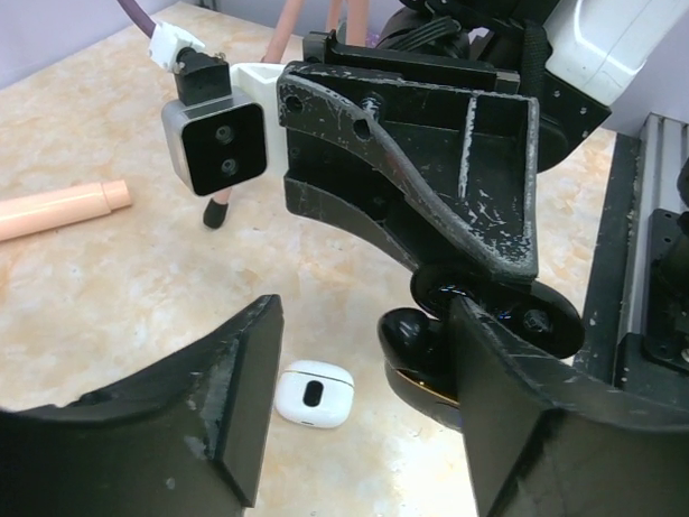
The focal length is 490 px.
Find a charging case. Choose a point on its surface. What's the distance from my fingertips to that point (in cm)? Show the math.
Where the fingertips would meet: at (361, 311), depth ≈ 14.9 cm
Charging case: at (316, 385), depth ≈ 33.6 cm
Ahead = object depth − fingertip depth = 33.6 − 14.9 = 18.7 cm
Right of the fingertips ≈ -3.2 cm
Down from the fingertips ≈ 7.6 cm
Total distance = √(ahead² + right² + down²) = √(18.7² + (-3.2)² + 7.6²) = 20.4 cm
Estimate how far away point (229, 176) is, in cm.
23.9
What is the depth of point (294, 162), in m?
0.220
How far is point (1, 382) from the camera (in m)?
0.343
